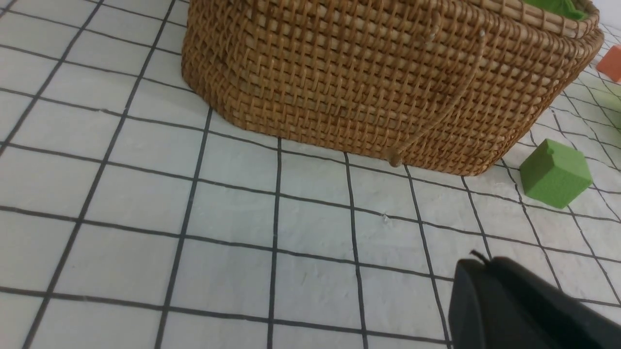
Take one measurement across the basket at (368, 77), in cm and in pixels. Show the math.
Real span ≈ 24.2 cm
Opposite edges: (190, 87), (565, 87)
Span in pixels = 565 - 190 = 375 px
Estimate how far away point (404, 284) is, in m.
0.25
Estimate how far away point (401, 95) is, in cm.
26.0
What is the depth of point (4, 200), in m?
0.21
